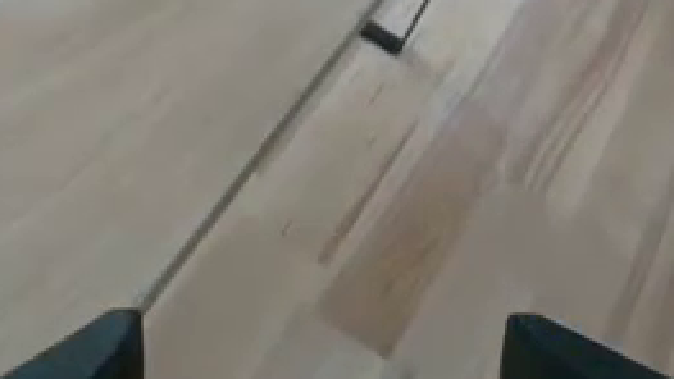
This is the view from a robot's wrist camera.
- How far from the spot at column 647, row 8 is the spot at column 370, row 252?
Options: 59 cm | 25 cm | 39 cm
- 25 cm
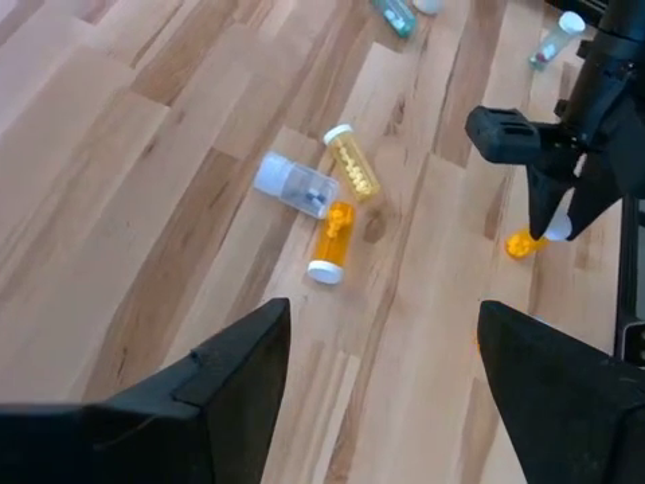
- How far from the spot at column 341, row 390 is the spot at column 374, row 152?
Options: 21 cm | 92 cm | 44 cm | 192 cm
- 21 cm
